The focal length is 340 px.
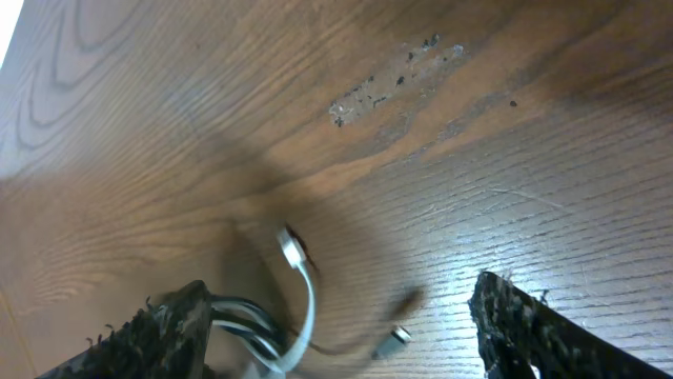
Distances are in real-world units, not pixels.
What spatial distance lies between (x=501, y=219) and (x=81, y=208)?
0.50 meters

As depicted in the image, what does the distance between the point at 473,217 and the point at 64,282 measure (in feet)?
2.13

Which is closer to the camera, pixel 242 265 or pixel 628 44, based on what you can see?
pixel 628 44

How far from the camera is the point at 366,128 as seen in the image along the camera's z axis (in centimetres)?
19.3

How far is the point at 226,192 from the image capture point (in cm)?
27.4

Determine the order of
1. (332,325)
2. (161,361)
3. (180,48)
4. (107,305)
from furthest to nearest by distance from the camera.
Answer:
(107,305), (180,48), (332,325), (161,361)

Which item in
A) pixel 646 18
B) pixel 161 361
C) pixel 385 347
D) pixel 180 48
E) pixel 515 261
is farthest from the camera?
pixel 180 48

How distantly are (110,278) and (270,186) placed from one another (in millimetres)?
336

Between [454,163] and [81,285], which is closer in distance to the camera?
[454,163]

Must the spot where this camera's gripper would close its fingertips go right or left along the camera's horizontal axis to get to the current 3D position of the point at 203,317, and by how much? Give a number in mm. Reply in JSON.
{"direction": "left", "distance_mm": 35}

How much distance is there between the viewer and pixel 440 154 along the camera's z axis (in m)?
0.17

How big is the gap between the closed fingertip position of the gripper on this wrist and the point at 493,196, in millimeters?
109

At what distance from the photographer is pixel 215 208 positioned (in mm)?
287

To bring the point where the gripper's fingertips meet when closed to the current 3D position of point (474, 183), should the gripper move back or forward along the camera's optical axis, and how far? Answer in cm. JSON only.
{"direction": "forward", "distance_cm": 7.3}

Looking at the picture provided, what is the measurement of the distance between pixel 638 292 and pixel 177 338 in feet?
0.58

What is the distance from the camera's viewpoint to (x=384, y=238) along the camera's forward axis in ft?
0.67

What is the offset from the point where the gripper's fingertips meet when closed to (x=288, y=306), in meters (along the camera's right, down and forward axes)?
(-0.034, 0.057, 0.169)

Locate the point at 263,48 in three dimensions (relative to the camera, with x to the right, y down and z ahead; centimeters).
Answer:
(-4.5, -9.0, 22.1)

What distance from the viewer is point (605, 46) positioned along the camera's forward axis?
0.13m

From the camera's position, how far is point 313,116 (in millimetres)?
211

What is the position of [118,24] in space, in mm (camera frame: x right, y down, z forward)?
(-193, -147, 304)

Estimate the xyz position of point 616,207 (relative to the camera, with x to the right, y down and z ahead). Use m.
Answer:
(0.117, 0.008, 0.139)

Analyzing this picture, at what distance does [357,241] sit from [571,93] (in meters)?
0.13

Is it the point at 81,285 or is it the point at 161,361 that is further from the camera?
the point at 81,285

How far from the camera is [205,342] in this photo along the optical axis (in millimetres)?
94

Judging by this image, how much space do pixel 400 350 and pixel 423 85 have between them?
0.525 ft

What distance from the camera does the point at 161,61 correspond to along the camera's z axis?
0.28m
